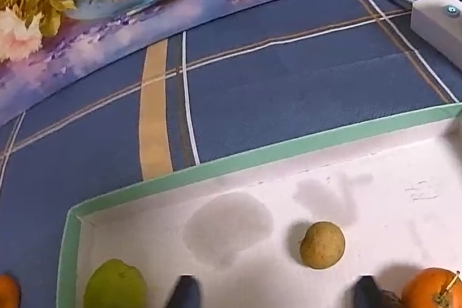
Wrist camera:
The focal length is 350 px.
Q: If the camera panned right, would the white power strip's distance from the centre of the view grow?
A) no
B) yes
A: A) no
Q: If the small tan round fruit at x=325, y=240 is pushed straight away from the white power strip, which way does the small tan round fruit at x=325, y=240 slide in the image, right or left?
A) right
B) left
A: B) left
